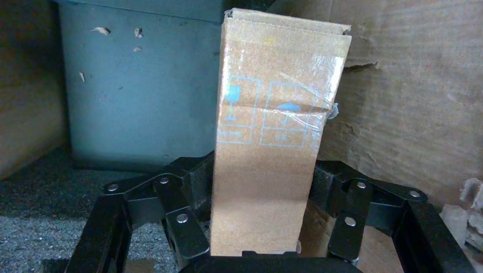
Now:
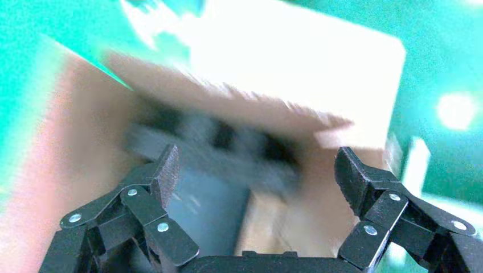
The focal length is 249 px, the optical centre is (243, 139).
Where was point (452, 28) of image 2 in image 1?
out of view
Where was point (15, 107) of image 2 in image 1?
out of view
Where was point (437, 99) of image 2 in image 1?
out of view
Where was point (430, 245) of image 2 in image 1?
on the gripper
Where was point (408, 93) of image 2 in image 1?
out of view
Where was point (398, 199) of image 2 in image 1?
on the gripper
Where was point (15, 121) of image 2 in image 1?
out of view
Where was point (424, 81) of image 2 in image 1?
out of view
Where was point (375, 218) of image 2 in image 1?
on the gripper
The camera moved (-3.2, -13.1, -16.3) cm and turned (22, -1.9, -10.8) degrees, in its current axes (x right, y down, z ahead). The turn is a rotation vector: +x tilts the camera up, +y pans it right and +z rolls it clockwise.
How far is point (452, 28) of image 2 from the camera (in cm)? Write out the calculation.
In image 1: out of view, so can't triangulate
Depth ≈ 38.4 cm
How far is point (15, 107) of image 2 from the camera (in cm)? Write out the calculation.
In image 1: out of view, so can't triangulate
Depth ≈ 36.1 cm
